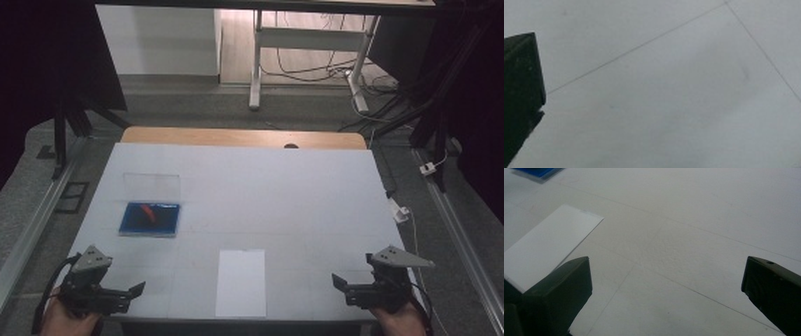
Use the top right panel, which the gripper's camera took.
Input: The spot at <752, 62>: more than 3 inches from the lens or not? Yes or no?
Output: Yes.
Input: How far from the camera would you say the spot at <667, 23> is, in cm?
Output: ~18.9 centimeters.
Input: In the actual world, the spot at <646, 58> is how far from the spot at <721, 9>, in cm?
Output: ~6.0 centimeters.
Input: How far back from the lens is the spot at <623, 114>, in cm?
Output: ~16.9 centimeters.
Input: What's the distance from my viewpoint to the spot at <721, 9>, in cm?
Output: ~19.4 centimeters.
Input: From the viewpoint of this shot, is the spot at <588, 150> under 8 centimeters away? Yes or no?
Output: No.
